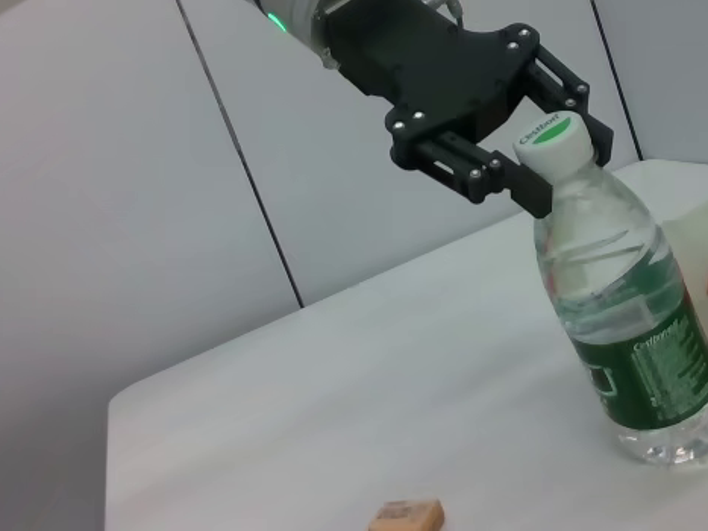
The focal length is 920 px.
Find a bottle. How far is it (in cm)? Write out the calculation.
Location: (610, 269)
Endpoints: (543, 118), (690, 460)
Size in the image = √((690 - 543)² + (460 - 118)²) = 372 px
True size ≈ 17.2 cm
Distance from the camera = focal length × true size / size in the image = 920 × 17.2 / 372 = 42.5 cm
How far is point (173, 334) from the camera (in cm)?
88.3
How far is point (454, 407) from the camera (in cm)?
58.1
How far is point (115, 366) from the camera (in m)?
0.869
